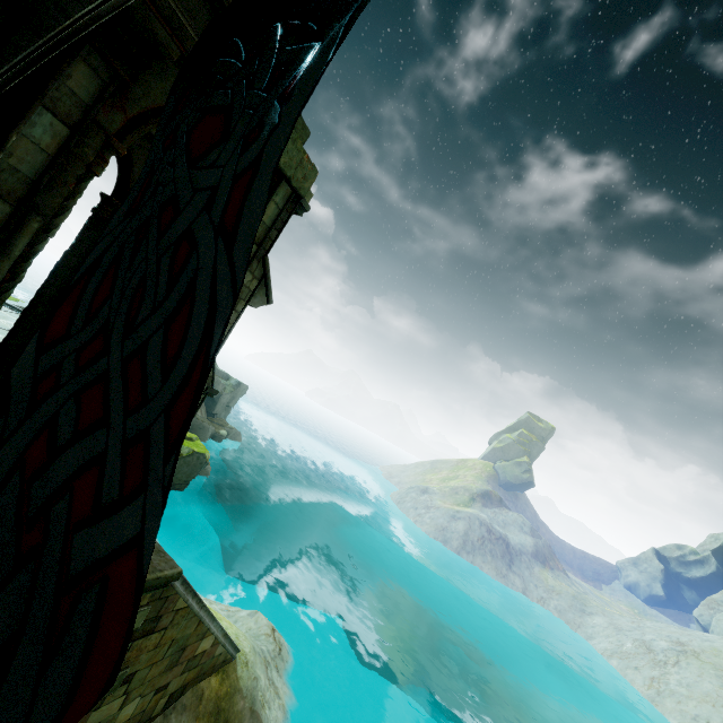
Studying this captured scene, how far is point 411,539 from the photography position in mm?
41219

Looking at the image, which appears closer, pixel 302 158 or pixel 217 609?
pixel 302 158

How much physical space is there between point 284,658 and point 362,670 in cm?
421

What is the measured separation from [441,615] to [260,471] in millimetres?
37922

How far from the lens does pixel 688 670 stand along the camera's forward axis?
95.6 feet

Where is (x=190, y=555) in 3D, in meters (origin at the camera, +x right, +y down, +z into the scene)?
(-7.93, 8.98, 16.75)

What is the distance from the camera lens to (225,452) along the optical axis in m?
60.8

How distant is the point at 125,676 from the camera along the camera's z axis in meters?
6.19

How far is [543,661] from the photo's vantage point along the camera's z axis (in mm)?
30922

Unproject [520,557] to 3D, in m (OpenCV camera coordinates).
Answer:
(19.20, 23.70, 43.72)

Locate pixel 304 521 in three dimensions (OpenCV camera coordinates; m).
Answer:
(-7.11, 19.93, 45.06)

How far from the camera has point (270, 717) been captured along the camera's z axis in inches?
386

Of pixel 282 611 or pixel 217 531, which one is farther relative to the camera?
pixel 217 531

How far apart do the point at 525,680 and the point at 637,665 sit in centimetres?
1140

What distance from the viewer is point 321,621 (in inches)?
637

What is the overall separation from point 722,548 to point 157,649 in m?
72.0

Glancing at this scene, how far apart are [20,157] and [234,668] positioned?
11.5 meters

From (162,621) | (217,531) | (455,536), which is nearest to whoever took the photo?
(162,621)

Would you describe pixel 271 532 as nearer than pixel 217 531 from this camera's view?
No

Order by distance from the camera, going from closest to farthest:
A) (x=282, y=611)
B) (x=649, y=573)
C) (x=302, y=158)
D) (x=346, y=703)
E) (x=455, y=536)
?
1. (x=302, y=158)
2. (x=346, y=703)
3. (x=282, y=611)
4. (x=455, y=536)
5. (x=649, y=573)

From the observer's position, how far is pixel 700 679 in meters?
28.2

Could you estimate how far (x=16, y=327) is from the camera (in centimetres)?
830

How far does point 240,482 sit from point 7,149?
41.2 metres
